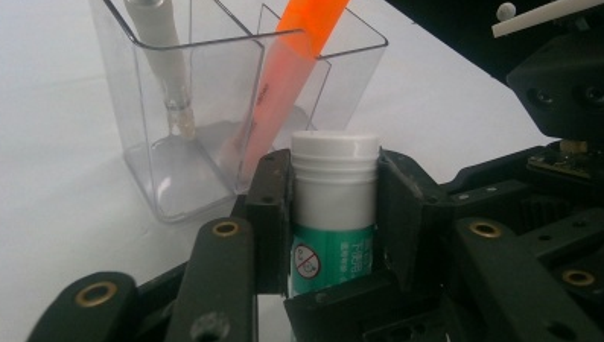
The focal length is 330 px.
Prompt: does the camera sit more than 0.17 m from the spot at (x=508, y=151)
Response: yes

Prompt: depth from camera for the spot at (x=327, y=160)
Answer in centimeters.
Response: 8.8 cm

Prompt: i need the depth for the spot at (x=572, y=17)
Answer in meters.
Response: 0.101 m

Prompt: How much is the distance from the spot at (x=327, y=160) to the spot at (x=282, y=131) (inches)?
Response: 3.4 in

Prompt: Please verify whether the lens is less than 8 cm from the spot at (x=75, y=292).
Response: yes

